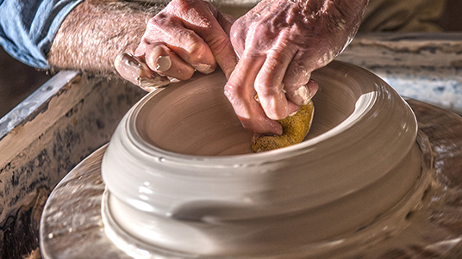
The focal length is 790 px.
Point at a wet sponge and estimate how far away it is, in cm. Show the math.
Location: (290, 131)
Opposite edges: (254, 151), (313, 114)
Span in the image = √((313 - 254)² + (151 - 114)²) = 70 px
Physical span ≈ 6.5 cm
Depth = focal length × physical span / span in the image = 790 × 6.5 / 70 = 73.4 cm
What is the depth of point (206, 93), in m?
0.762
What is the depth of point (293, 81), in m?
0.688
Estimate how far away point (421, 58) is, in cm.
98.0
